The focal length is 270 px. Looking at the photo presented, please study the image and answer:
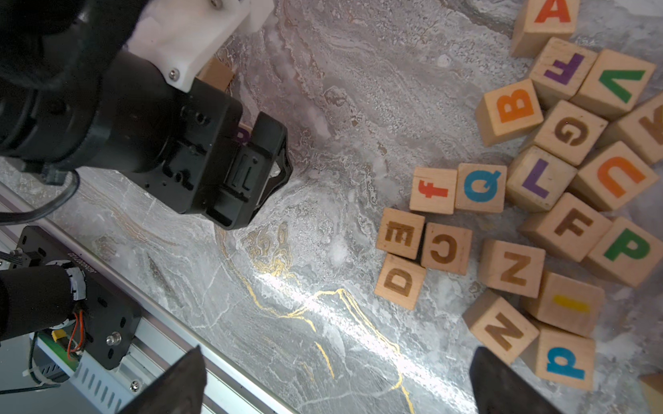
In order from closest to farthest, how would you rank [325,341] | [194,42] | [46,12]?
[46,12], [194,42], [325,341]

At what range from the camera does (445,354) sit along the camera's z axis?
0.209 meters

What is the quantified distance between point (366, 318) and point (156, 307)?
0.223 m

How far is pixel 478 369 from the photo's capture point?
0.088m

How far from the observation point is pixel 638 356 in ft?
0.583

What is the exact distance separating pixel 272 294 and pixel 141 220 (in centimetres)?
17.3

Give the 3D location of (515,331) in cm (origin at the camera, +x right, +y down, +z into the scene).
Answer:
(11.8, 7.5, 17.2)

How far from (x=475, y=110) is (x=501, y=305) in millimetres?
135

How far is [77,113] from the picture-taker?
104mm

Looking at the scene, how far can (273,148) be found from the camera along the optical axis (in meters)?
0.164

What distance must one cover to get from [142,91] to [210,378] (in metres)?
0.251

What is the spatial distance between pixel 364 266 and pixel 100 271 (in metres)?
0.305

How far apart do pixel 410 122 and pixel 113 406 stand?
40.6cm

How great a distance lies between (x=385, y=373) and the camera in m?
0.220

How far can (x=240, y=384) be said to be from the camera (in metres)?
0.255

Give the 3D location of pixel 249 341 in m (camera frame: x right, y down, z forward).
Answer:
(-0.078, 0.119, 0.255)

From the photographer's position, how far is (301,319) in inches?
9.53

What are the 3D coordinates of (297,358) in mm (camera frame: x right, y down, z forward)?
(-31, 127, 241)

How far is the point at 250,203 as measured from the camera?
16.4 centimetres

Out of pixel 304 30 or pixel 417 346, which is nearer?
pixel 417 346

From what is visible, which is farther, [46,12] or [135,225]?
[135,225]

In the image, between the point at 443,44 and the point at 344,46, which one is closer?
the point at 443,44

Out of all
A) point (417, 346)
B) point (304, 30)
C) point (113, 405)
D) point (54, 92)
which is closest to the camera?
point (54, 92)
